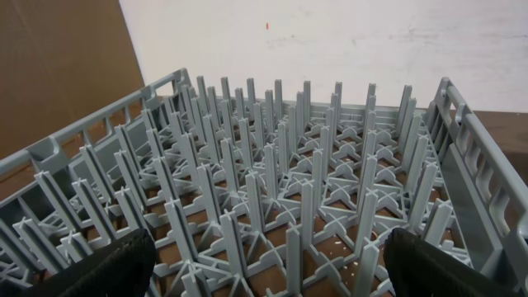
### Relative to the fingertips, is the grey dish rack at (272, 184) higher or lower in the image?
Higher

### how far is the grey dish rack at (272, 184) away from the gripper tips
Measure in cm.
Around 21.7 cm

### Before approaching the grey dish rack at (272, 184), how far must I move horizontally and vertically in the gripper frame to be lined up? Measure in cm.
0.8 cm right / 10.2 cm down

